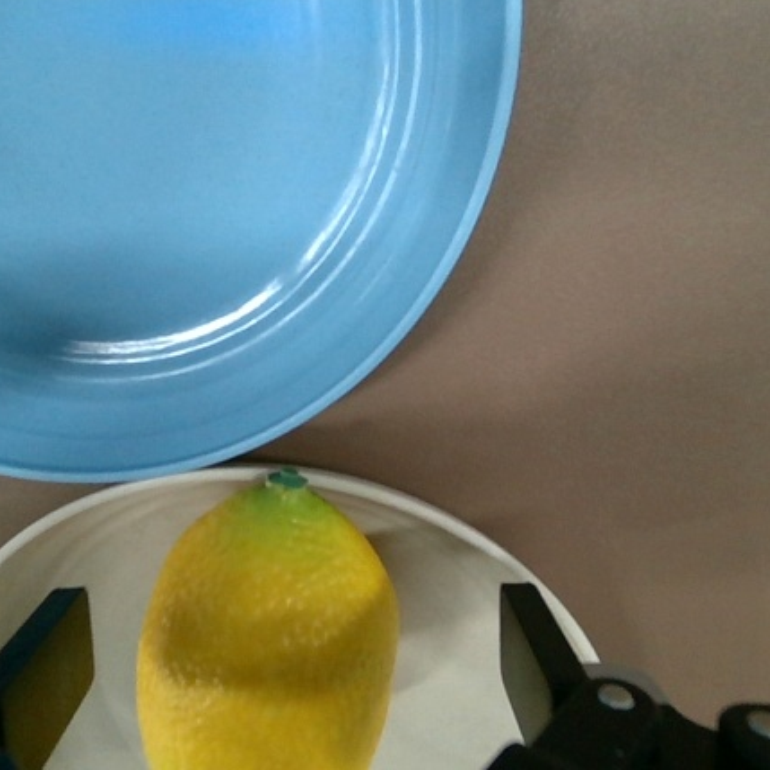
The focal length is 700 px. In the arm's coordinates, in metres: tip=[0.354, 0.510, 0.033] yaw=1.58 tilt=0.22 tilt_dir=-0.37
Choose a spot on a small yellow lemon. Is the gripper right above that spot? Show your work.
Small yellow lemon: at (268, 634)
Spot straight below the gripper: (297, 594)
Gap right in the picture ≈ -0.004 m
Gap up in the picture ≈ 0.005 m (measured in the arm's xy plane; from this camera angle, the point appears below the landing spot)
Picture right, in the arm's axes = (cos(yaw), sin(yaw)) = (cos(1.58), sin(1.58)) = (-0.009, 1.000)
Picture up, in the arm's axes = (-sin(yaw), cos(yaw)) = (-1.000, -0.009)
Move = gap right * picture right + gap up * picture up = -0.004 * (-0.009, 1.000) + 0.005 * (-1.000, -0.009) = (-0.005, -0.004) m
Goal = tip + move = (0.354, 0.510) + (-0.005, -0.004) = (0.349, 0.506) m
Distance to move = sqrt((-0.005)^2 + (-0.004)^2) = 0.006 m
Lined up (within 0.02 m)? 0.006 < 0.02, so yes
